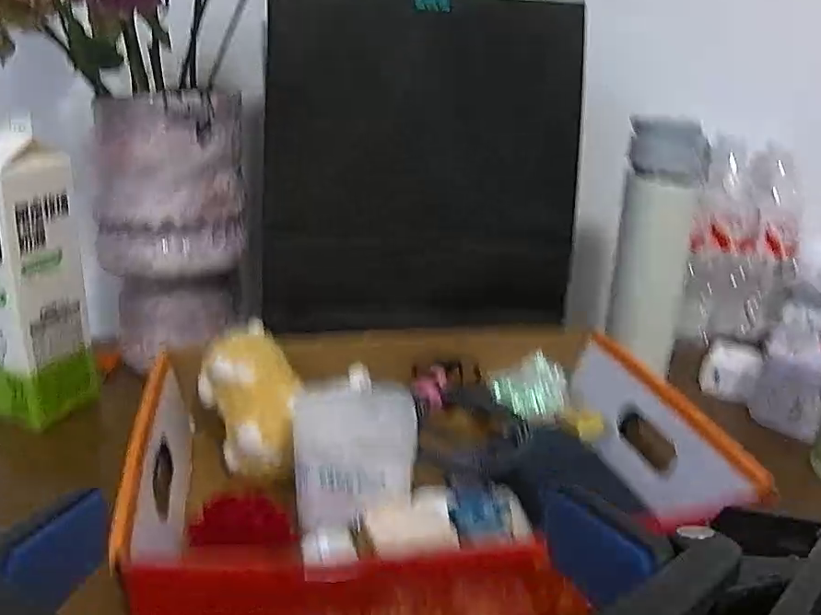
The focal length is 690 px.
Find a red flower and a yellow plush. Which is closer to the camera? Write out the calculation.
Red flower: at (241, 521), depth ≈ 35.4 cm
Yellow plush: at (248, 391), depth ≈ 41.8 cm
Comparison: 35.4 < 41.8
Closer: red flower
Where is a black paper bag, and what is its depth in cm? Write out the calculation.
Pixel: (420, 168)
Edges: (253, 156), (577, 172)
Span in pixels = √((577 - 253)² + (172 - 156)²) = 324 px
True span ≈ 25.4 cm
Distance from the camera = focal length · true span / span in pixels = 690 · 25.4 / 324 = 54.1 cm
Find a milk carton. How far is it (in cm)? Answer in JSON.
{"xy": [24, 280], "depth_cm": 45.0}
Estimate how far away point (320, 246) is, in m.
0.542
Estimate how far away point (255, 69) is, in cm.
58.7
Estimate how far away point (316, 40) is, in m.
0.492
